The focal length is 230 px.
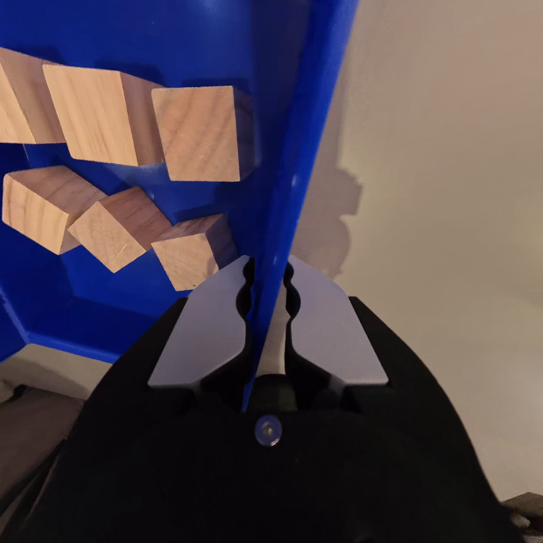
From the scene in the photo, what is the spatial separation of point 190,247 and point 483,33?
0.182 metres

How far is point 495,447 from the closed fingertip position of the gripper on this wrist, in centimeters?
37.4

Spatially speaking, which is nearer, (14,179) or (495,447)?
(14,179)

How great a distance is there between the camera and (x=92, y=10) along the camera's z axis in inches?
4.83

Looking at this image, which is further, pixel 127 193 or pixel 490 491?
pixel 127 193

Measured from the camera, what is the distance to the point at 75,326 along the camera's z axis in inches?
8.39

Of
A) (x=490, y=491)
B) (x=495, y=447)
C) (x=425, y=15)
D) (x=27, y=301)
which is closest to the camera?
(x=490, y=491)

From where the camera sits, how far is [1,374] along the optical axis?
364 mm

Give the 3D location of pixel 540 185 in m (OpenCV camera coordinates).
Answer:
(0.154, -0.049, 0.130)

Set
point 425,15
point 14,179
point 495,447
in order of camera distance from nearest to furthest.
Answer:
1. point 425,15
2. point 14,179
3. point 495,447

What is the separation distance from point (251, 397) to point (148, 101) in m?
0.278

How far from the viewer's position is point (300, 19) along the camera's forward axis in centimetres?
11.2

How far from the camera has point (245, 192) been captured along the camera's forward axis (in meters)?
0.157

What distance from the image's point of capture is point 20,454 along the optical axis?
304mm

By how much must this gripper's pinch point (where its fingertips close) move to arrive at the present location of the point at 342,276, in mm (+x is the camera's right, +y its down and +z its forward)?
(58, 10, 36)

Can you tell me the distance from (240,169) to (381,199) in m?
0.093

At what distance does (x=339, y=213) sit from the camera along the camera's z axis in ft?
0.514

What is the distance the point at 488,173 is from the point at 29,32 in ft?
0.910

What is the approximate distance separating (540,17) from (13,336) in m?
0.384

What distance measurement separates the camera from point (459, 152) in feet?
0.420

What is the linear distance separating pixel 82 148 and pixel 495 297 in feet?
0.946

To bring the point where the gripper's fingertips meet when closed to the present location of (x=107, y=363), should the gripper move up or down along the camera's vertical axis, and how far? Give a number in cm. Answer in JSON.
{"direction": "down", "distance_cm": 12.9}

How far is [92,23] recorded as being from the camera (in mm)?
126

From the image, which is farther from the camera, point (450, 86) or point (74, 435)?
point (450, 86)

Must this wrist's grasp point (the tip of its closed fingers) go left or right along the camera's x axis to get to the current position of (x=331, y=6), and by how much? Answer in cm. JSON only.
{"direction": "right", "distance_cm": 1.7}

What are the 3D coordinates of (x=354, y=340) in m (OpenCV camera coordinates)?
(0.028, 0.023, 0.076)

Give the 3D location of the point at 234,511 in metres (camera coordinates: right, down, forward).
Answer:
(-0.006, 0.042, 0.040)
